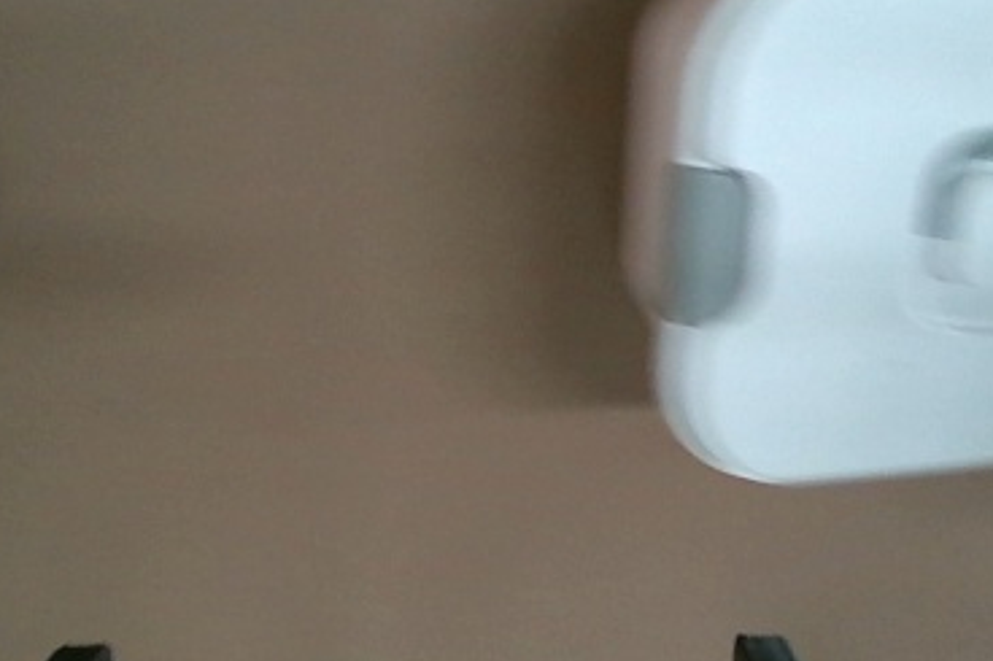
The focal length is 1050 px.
Q1. How far should I advance the hand so its fingertips are level with the box at (986, 236)?
A1. 11.1 inches.

Q2. By how much, and which way, is the box at (986, 236) off to the side of the gripper?
A2. 8.5 inches right.

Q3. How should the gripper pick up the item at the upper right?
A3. Centre over it, then grip opposite sides.

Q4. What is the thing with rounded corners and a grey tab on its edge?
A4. It looks like a white-lidded container with a grey clip on its side.

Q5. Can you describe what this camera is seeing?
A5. A white, rounded lidded container with a grey clip sits at the upper right, partly cut off by the edge of the view. The rest is mostly a plain brown surface with soft shadows, and two dark gripper tips peek in at the bottom. The picture is rather blurry.

